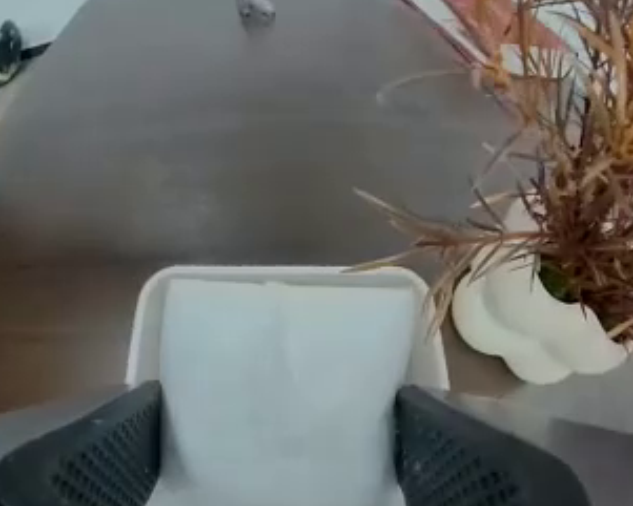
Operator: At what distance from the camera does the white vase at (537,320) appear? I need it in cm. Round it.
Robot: Approximately 15 cm.
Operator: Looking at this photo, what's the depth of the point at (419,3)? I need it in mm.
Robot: Maybe 447 mm.
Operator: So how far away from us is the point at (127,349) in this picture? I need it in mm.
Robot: The depth is 183 mm.
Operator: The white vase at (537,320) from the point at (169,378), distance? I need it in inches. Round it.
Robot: About 7 in, straight-line.
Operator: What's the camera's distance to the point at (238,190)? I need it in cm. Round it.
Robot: It's 25 cm away.
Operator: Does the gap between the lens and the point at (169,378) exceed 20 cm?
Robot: Nope
